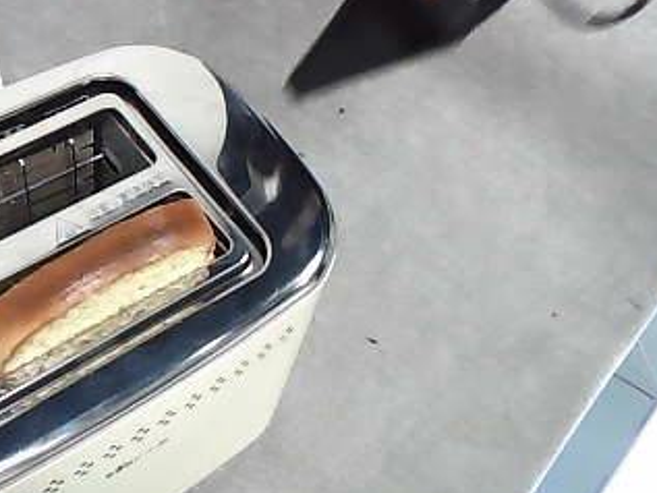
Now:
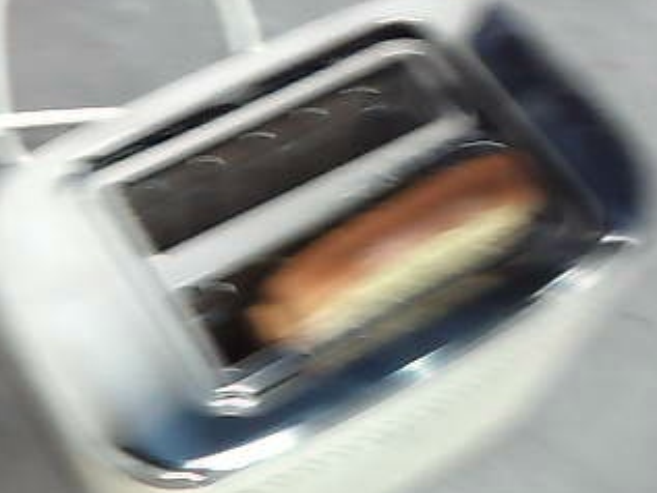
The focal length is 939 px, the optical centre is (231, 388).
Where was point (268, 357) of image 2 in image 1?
out of view
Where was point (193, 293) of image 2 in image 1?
out of view
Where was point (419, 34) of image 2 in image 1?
[123, 88]
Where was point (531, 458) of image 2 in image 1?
[279, 478]
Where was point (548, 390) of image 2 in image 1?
[292, 413]
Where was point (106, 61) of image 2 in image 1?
out of view
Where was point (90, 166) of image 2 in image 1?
out of view
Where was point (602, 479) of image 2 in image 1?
[343, 492]
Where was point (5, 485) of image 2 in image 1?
out of view
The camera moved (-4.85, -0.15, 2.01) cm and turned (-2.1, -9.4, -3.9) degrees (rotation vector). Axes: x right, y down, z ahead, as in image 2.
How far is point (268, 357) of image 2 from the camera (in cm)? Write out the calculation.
In image 1: out of view, so can't triangulate
Estimated depth ≈ 31.9 cm
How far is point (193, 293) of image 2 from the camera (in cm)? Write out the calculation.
In image 1: out of view, so can't triangulate
Estimated depth ≈ 33.4 cm
